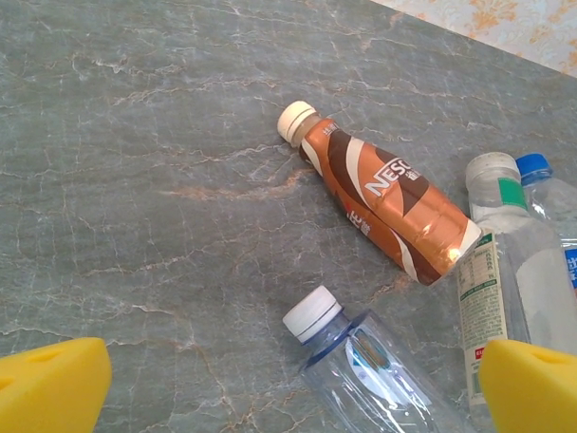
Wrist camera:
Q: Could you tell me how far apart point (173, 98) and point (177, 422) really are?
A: 226 mm
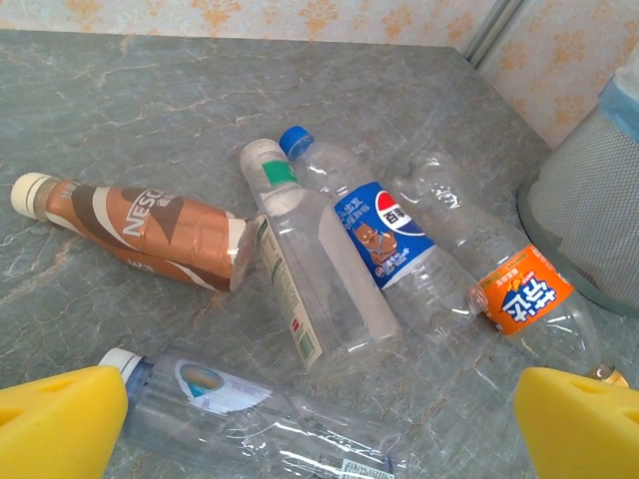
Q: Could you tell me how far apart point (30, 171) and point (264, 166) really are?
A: 183 mm
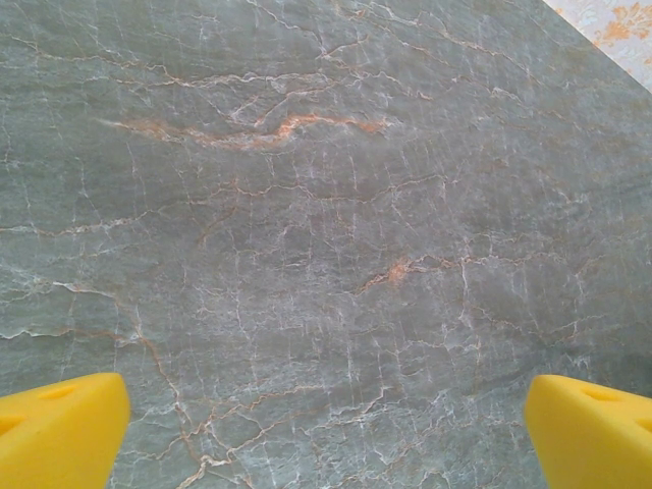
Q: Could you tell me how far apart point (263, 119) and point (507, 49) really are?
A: 276 mm
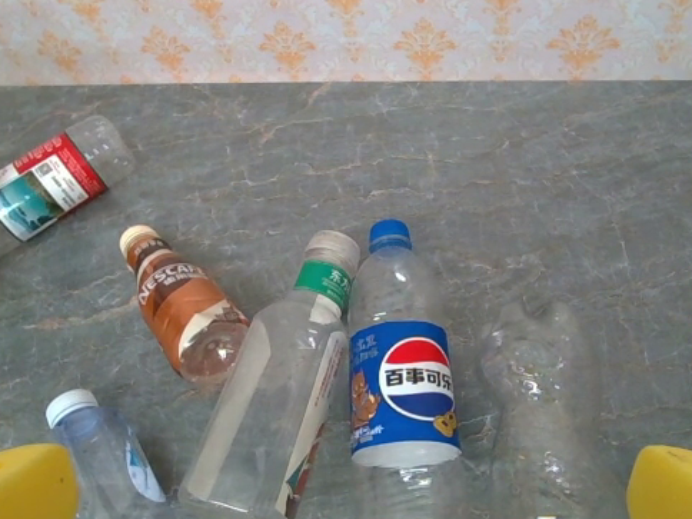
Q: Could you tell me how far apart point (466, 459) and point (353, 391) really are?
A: 84 mm
